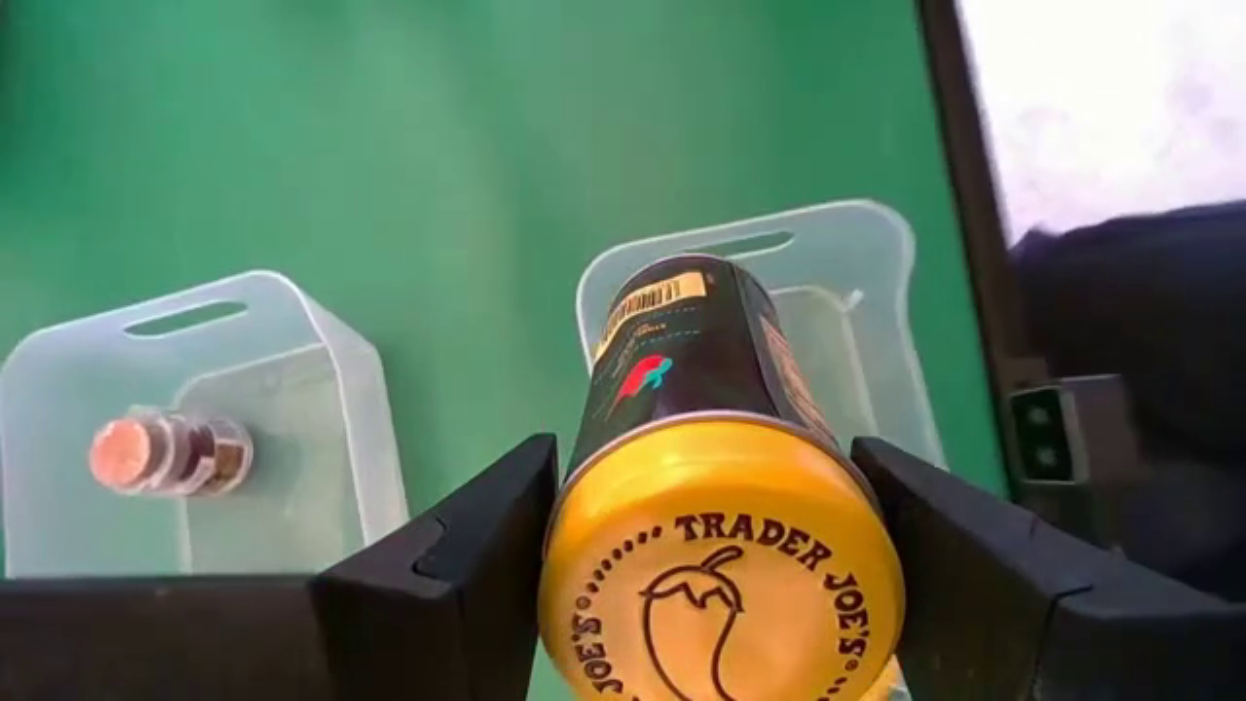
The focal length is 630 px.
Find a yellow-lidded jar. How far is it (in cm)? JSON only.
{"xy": [717, 513], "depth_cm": 7.1}
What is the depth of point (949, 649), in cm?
7.4
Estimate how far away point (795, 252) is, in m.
0.33
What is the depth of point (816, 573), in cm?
7.3
